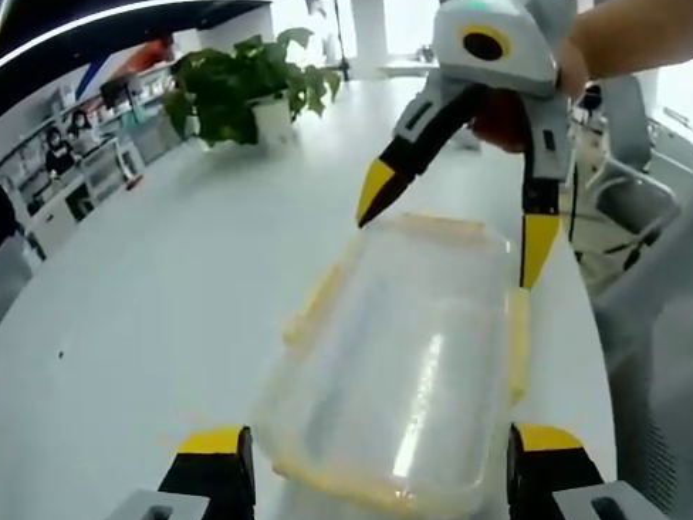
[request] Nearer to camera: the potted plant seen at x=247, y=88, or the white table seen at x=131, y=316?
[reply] the white table
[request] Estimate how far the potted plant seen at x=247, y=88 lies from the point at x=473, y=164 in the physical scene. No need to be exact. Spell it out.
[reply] eighteen inches
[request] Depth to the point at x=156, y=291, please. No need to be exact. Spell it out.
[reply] twelve inches
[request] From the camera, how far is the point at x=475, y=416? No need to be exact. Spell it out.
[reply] six inches
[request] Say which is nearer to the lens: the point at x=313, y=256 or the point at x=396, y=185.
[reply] the point at x=396, y=185
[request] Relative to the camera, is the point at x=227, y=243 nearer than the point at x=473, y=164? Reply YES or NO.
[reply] YES
